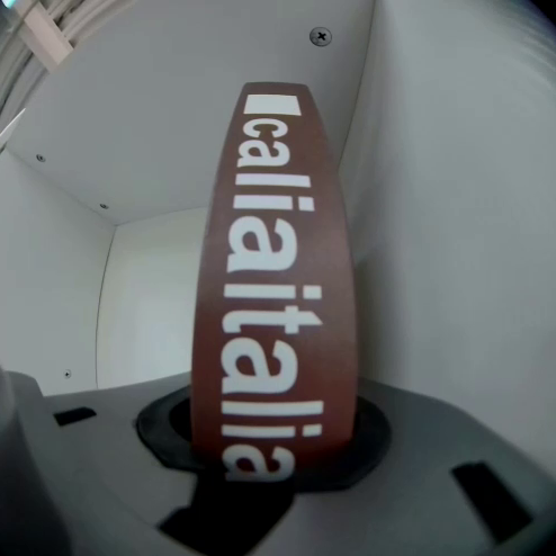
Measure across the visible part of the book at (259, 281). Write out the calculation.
Actual span ~ 5.4 cm
Edges: (198, 279), (352, 285)
Span in pixels = sqrt((352 - 198)**2 + (285 - 279)**2) = 154 px
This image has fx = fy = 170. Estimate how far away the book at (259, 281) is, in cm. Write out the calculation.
Distance = focal length * actual span / span in pixels = 170 * 5.4 / 154 = 6.0 cm
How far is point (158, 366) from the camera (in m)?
0.19
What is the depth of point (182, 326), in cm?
19.5
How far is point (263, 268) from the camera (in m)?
0.06
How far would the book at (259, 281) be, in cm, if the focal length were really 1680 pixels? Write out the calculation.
Distance = focal length * actual span / span in pixels = 1680 * 5.4 / 154 = 58.9 cm
